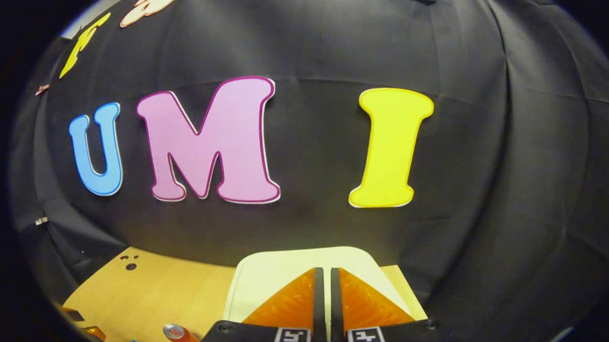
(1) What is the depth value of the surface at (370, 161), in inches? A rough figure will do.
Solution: About 17 inches from the camera.
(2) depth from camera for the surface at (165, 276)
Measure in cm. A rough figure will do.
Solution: Somewhere near 55 centimeters.
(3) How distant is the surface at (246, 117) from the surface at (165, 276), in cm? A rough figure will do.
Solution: roughly 66 centimeters
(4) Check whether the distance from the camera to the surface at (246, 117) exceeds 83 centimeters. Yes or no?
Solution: No
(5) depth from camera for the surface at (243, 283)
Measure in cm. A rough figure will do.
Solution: I'd say 24 centimeters.
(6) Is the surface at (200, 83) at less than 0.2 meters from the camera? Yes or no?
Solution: No
